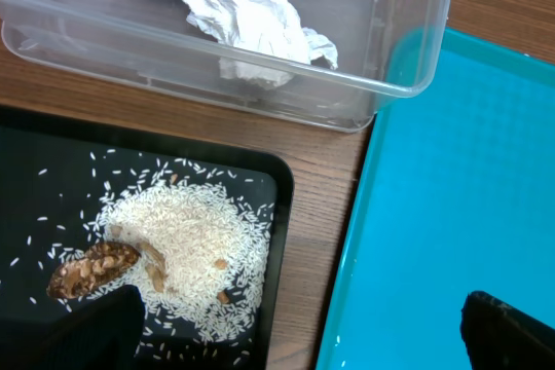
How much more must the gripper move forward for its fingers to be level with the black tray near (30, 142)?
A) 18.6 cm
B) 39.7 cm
A
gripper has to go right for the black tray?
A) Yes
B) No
B
